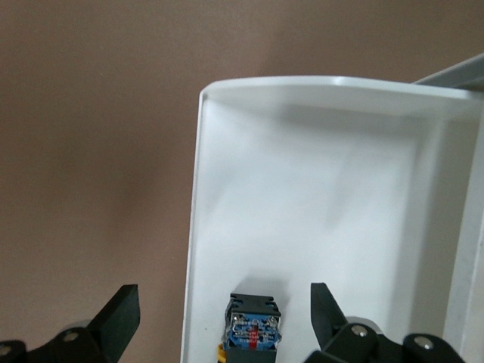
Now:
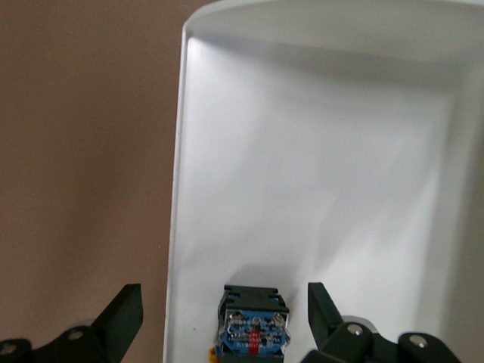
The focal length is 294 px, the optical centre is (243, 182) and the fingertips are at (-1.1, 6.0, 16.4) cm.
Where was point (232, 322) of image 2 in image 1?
[237, 322]
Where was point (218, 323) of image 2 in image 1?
[225, 323]
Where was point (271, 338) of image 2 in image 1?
[266, 336]
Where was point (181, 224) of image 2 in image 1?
[196, 245]
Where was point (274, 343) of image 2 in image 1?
[268, 340]
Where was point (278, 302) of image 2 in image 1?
[273, 307]
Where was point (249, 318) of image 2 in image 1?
[249, 319]
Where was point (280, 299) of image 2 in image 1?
[275, 305]
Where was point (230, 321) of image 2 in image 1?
[234, 321]
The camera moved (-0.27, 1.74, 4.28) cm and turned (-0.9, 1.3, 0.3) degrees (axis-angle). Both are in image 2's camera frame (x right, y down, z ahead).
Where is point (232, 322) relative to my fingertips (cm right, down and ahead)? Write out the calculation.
Match in image 1: (237, 322)
Lens distortion: small
Corrected for the turn = (237, 322) rotated by (0.9, -1.3, -0.3) degrees = (231, 317)
Shift in y = 317 - 322 = -5 px, too small to triangulate
Depth by eye: about 14.7 cm
Right of the camera = (x - centre x) * depth / focal length = (232 - 243) * 14.7 / 294 = -0.5 cm
Down from the camera = (y - centre y) * depth / focal length = (322 - 182) * 14.7 / 294 = 7.0 cm
Offset = (right, down, depth) - fingertips = (-0.5, 7.0, 14.7) - (-1.1, 6.0, 16.4) = (0.6, 1.0, -1.7) cm
Between the fingers? yes
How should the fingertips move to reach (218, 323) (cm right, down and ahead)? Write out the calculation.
Match in image 1: (225, 323)
Lens distortion: small
Corrected for the turn = (225, 323) rotated by (0.9, -1.3, -0.3) degrees = (219, 318)
Shift in y = 318 - 323 = -5 px, too small to triangulate
Depth by eye: about 17.2 cm
Right of the camera = (x - centre x) * depth / focal length = (218 - 243) * 17.2 / 294 = -1.5 cm
Down from the camera = (y - centre y) * depth / focal length = (323 - 182) * 17.2 / 294 = 8.2 cm
Offset = (right, down, depth) - fingertips = (-1.5, 8.2, 17.2) - (-1.1, 6.0, 16.4) = (-0.4, 2.2, 0.8) cm
Between the fingers? no
